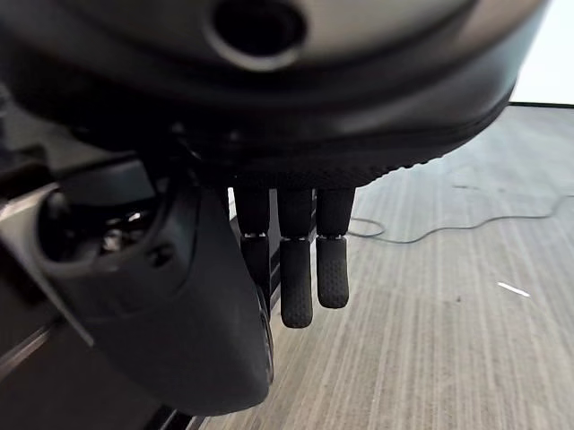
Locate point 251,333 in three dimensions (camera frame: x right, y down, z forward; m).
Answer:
(-0.009, 0.030, 0.073)

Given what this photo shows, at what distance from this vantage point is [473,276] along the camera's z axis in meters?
0.620

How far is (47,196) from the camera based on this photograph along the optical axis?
0.050m

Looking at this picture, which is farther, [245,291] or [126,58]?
[245,291]

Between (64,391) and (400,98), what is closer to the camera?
(400,98)

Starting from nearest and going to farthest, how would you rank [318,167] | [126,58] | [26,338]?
[126,58]
[318,167]
[26,338]

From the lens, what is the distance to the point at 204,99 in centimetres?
4.8

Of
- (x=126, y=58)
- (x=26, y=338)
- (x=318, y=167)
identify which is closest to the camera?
(x=126, y=58)

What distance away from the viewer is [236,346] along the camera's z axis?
68mm

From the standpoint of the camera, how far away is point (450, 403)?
0.417 m

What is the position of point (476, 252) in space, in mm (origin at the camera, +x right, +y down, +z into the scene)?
(483, 70, 686)

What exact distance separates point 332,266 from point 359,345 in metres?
0.423

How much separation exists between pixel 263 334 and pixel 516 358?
594 millimetres

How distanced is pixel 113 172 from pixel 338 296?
0.115 meters

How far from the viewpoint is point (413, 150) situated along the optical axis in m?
0.062

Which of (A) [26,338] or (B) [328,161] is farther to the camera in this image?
(A) [26,338]

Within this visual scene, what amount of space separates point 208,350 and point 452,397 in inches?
20.34

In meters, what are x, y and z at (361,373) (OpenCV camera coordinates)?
(0.128, 0.252, 0.458)

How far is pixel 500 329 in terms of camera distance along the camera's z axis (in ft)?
1.679

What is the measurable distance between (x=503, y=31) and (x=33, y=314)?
187 millimetres

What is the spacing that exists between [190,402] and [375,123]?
3.16 inches

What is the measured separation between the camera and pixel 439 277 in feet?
2.045

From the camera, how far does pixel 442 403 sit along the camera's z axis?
0.417 meters
